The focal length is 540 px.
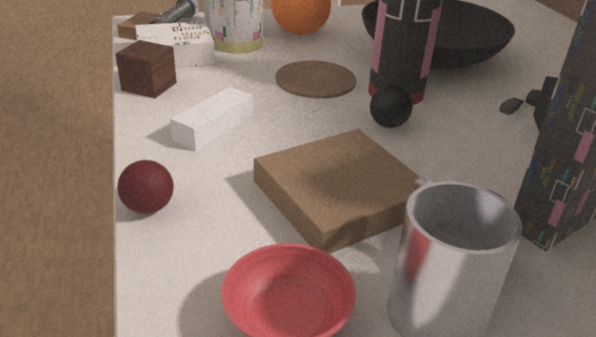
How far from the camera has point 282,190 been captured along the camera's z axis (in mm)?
429

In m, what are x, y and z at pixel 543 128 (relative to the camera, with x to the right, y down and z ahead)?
(0.176, -0.028, 0.385)

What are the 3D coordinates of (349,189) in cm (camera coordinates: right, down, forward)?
(4.1, 1.6, 43.2)

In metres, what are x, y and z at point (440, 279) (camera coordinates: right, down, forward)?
(0.080, 0.062, 0.302)

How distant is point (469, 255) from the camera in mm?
287

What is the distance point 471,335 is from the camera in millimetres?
329

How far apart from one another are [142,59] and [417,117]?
0.977ft

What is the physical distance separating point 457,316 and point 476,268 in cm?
3.9

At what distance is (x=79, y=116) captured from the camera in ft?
7.142

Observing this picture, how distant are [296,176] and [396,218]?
88mm

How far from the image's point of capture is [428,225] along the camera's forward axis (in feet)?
1.166

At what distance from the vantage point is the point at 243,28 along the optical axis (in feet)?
2.257

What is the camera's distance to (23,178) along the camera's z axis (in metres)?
1.823

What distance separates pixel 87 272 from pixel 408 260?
1.357 m

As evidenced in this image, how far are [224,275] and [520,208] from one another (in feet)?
0.772

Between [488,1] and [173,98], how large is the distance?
61.4cm

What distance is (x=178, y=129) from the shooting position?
512 mm

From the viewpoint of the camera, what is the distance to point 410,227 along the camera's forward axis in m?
0.308
